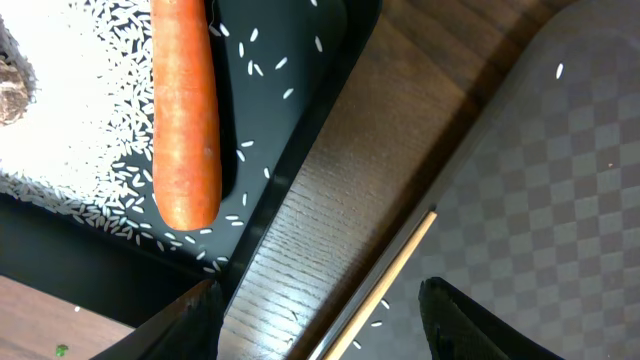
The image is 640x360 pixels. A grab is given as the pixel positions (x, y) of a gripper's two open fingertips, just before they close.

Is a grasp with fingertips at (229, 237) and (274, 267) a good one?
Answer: Yes

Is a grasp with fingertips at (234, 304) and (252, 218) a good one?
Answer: No

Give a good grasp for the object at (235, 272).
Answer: [[234, 229], [280, 252]]

